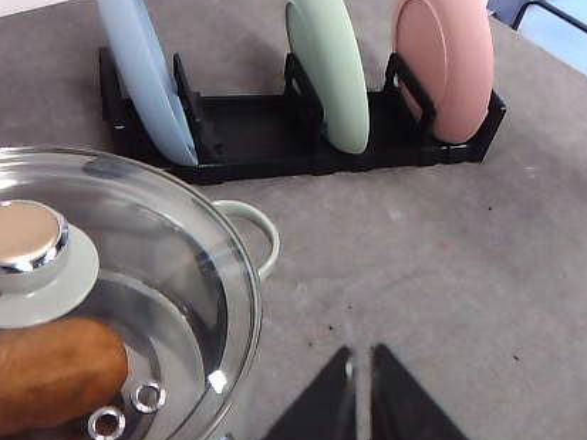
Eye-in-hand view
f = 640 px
Would you say the point at (x=17, y=97) or the point at (x=422, y=369) is farther from the camera? Tell me briefly. -> The more distant is the point at (x=17, y=97).
For this image, determine the depth of the point at (x=130, y=281). Report lengths in cm. Tell me briefly. -> Depth: 48.9 cm.
Depth estimate for the point at (x=533, y=129), please. Report lengths in cm. Tell me briefly. -> The camera is 81.2 cm from the point at (x=533, y=129).
Say whether the point at (x=3, y=75) is located less than 31 cm from the camera that shot this. -> No
What's the depth to the point at (x=562, y=117)? Report lengths in cm. Tell me briefly. -> Depth: 84.4 cm.
What depth does the camera see the point at (x=215, y=134) at? Report lengths in cm. Tell me briefly. -> 69.0 cm.
In the actual world, the point at (x=422, y=369) is how far from the point at (x=562, y=117)? Report lengths in cm. Tell me briefly. -> About 48.5 cm, straight-line.
